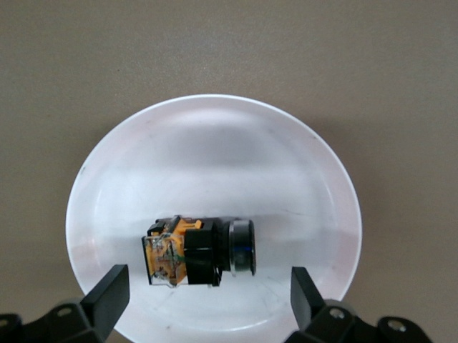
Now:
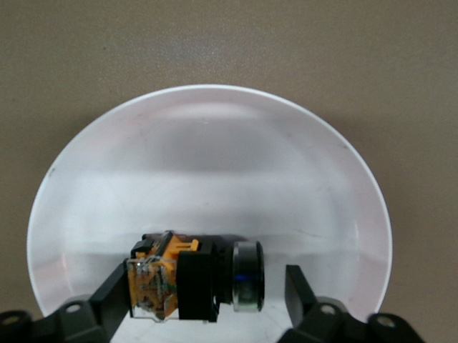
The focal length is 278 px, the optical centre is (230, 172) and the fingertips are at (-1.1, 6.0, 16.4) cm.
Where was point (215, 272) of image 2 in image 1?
[215, 245]
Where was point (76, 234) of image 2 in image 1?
[102, 221]
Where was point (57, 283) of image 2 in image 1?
[90, 262]
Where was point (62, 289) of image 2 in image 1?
[94, 267]
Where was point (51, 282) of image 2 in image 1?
[85, 262]
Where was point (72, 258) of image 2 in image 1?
[100, 242]
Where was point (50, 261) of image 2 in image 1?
[83, 244]
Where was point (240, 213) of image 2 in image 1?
[235, 197]
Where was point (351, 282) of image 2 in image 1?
[331, 252]
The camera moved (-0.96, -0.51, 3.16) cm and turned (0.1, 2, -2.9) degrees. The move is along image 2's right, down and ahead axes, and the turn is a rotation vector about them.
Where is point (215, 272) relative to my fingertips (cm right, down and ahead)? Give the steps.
Same point in image 1: (215, 245)
Lens distortion: small
Corrected for the turn = (215, 245) rotated by (-0.1, -2, 2.9) degrees = (202, 245)
Shift in y = 245 − 272 = -27 px
Pixels from centre = 245 − 172 = 73 px
Depth = (focal length × move down − pixels from centre × move ahead) ÷ shift = (278 × (-0.51) − 73 × 3.16) ÷ (-27) = (-141.78 − 230.68) ÷ (-27) = -372.46 ÷ (-27) = 13.8 cm
Right of the camera = (x − centre x) × depth ÷ focal length = (215 − 230) × 13.8 ÷ 278 = -0.7 cm
Down from the camera = (y − centre y) × depth ÷ focal length = (272 − 172) × 13.8 ÷ 278 = 5.0 cm
From the fingertips = (right, down, depth) − fingertips = (-0.7, 5.0, 13.8) − (-1.1, 6.0, 16.4) = (0.4, -1.0, -2.6) cm
Between the fingers? maybe
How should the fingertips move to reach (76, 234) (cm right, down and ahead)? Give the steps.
Same point in image 1: (102, 221)
Lens distortion: small
Corrected for the turn = (102, 221) rotated by (-0.1, -2, 2.9) degrees = (88, 215)
Shift in y = 215 − 234 = -19 px
Pixels from centre = 215 − 172 = 43 px
Depth = (focal length × move down − pixels from centre × move ahead) ÷ shift = (278 × (-0.51) − 43 × 3.16) ÷ (-19) = (-141.78 − 135.88) ÷ (-19) = -277.66 ÷ (-19) = 14.6 cm
Right of the camera = (x − centre x) × depth ÷ focal length = (76 − 230) × 14.6 ÷ 278 = -8.1 cm
Down from the camera = (y − centre y) × depth ÷ focal length = (234 − 172) × 14.6 ÷ 278 = 3.3 cm
From the fingertips = (right, down, depth) − fingertips = (-8.1, 3.3, 14.6) − (-1.1, 6.0, 16.4) = (-7.0, -2.7, -1.8) cm
Between the fingers? no
